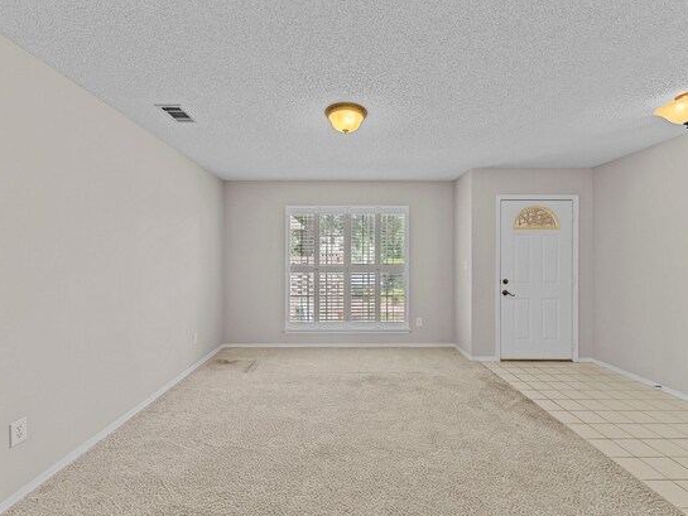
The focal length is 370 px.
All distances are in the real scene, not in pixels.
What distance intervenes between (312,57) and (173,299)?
2.85 meters

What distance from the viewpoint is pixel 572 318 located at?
4586mm

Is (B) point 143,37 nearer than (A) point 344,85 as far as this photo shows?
Yes

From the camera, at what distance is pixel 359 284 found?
543 centimetres

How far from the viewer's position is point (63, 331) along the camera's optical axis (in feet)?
7.79

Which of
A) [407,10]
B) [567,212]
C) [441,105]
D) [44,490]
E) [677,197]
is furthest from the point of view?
[567,212]

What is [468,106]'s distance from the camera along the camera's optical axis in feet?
8.99

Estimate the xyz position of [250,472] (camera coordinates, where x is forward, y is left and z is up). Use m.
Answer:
(2.22, 0.55, -1.27)

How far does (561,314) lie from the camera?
460 centimetres

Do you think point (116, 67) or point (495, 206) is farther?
point (495, 206)

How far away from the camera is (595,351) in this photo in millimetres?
4543

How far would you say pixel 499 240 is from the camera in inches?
181

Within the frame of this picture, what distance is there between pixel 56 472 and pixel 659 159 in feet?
18.0

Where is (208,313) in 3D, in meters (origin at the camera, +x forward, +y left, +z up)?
(4.85, 1.74, -0.72)

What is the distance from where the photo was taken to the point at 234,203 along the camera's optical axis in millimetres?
5423

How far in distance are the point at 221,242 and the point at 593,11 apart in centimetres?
474

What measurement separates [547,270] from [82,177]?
4850mm

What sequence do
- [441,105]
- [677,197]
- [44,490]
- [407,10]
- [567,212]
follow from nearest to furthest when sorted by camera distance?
[407,10], [44,490], [441,105], [677,197], [567,212]

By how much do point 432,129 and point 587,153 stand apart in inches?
78.5

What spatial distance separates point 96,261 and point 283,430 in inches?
71.3

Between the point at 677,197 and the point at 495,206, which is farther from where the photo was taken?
the point at 495,206

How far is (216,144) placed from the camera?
373 cm

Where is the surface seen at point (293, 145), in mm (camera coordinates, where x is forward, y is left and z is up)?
(3740, 503, 1134)
